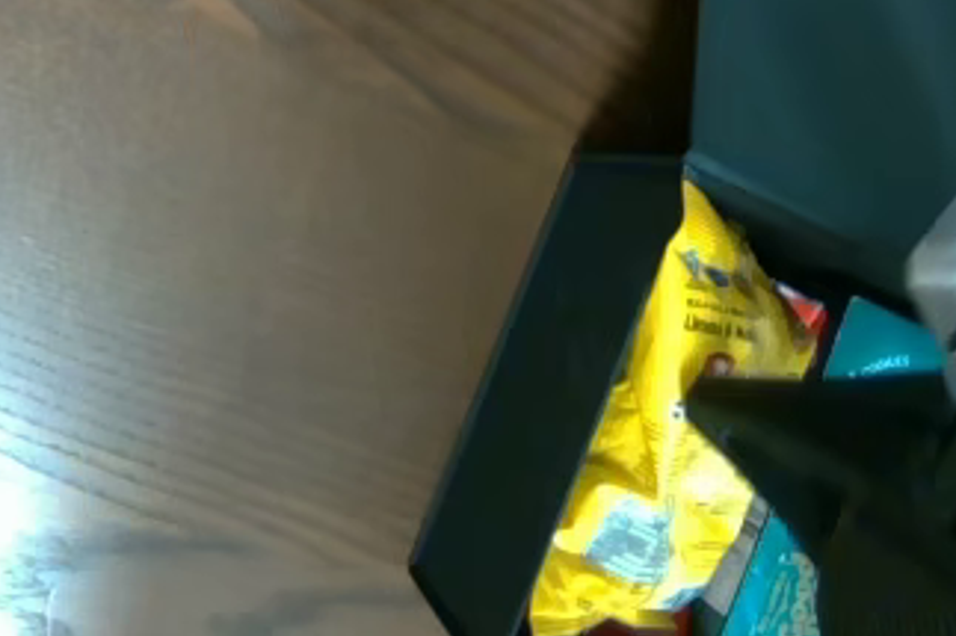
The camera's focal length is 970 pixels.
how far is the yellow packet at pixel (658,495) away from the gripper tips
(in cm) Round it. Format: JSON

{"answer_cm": 25}

